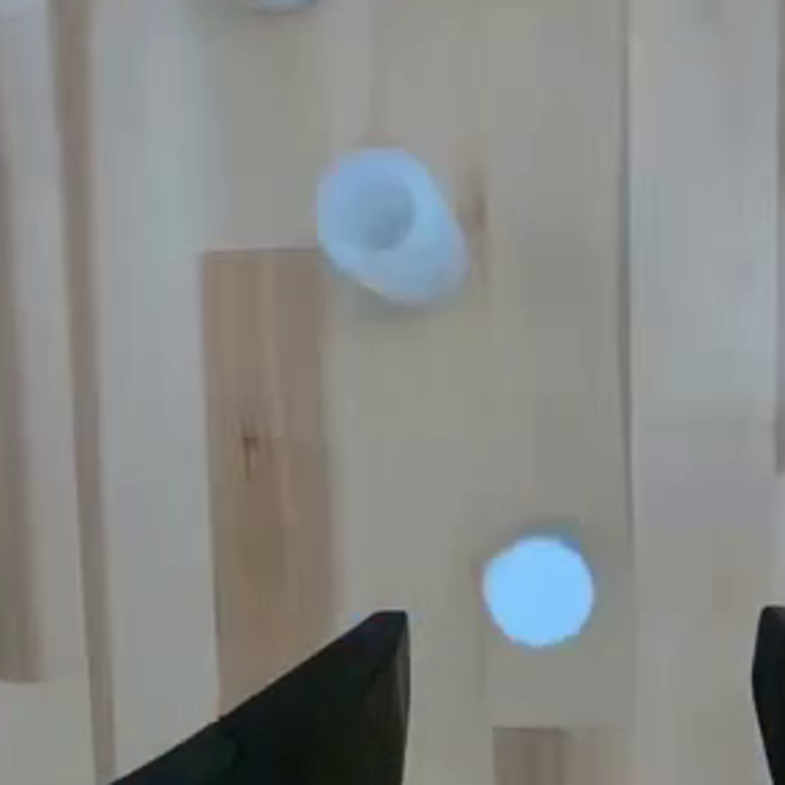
Prompt: If this photo were flipped upside down, would the small bottle located at 387,220 appear above the white cap located at 537,583?
Response: No.

Prompt: Which side of the small bottle located at 387,220, left or right from the camera's view, is nearer to the white cap located at 537,583 for a hand to reach in?
Response: Right.

Prompt: If the white cap located at 537,583 is towed to the left on screen, is it being pulled toward the small bottle located at 387,220?
Response: Yes.

